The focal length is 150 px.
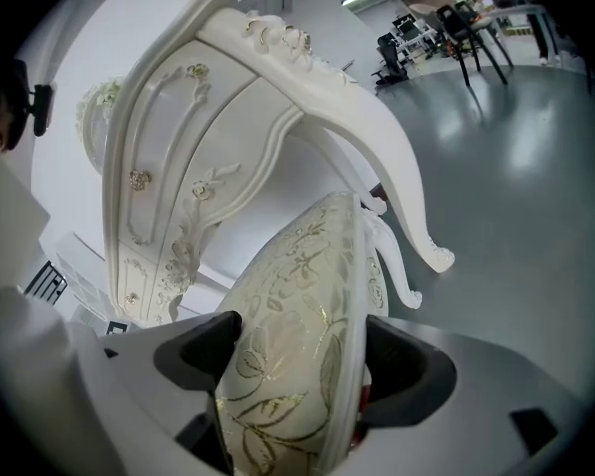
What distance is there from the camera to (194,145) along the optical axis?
0.461 feet

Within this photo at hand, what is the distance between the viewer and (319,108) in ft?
0.49

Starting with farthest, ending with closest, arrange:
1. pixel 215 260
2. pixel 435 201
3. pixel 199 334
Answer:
1. pixel 215 260
2. pixel 435 201
3. pixel 199 334

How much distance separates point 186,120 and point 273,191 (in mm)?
505

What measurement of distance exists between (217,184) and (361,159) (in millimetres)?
604

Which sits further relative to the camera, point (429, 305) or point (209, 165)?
point (429, 305)

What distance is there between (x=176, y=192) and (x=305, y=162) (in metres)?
0.50

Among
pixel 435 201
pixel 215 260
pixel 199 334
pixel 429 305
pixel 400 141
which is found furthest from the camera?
pixel 215 260

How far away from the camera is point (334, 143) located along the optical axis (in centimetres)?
46.0

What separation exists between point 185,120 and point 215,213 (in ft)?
0.41

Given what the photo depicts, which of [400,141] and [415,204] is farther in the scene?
[415,204]

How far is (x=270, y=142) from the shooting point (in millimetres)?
158

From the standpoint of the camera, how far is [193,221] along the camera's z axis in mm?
205

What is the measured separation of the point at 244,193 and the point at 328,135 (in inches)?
16.48

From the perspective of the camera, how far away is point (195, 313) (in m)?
1.21

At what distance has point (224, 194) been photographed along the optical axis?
0.18 m

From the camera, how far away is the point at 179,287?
11.74 inches

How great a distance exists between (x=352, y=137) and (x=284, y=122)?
0.287 ft

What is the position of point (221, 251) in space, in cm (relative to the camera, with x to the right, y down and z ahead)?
(-42.0, 7.3, 78.5)

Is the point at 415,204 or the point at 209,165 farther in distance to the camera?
the point at 415,204

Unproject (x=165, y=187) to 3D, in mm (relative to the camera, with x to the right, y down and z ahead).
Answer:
(-185, -72, 168)

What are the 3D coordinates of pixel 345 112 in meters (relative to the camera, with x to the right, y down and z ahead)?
(0.056, -0.150, 0.146)

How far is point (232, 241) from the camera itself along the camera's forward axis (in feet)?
2.46
